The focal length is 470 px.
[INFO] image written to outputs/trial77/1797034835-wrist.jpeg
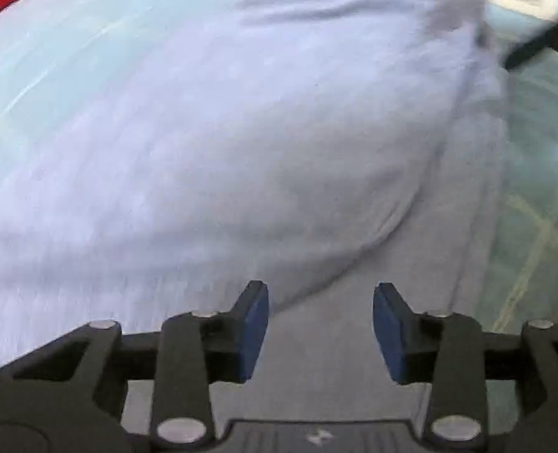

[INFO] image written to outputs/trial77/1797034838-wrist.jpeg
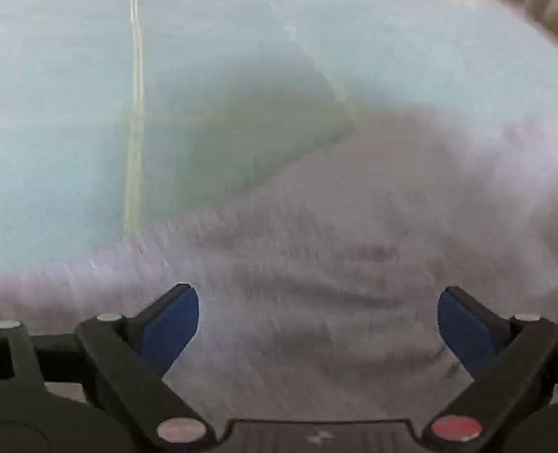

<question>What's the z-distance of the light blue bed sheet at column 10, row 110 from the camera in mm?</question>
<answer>249</answer>
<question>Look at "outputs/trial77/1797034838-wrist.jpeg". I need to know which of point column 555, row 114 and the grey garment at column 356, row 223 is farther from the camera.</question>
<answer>point column 555, row 114</answer>
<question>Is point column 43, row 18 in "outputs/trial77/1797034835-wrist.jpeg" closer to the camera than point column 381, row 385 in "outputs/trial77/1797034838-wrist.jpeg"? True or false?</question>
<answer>False</answer>
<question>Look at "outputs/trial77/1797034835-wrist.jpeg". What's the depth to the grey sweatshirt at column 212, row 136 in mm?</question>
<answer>280</answer>
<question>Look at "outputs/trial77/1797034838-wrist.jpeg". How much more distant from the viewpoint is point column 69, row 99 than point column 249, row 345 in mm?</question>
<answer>88</answer>
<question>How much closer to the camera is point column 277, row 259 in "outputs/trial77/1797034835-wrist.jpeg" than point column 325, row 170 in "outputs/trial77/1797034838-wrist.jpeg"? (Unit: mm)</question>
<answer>34</answer>
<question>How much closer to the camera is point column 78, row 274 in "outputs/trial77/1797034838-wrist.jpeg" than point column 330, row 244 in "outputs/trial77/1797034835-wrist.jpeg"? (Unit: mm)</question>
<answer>37</answer>
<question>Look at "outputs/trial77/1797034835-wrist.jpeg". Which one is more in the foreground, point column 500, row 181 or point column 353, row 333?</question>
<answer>point column 353, row 333</answer>
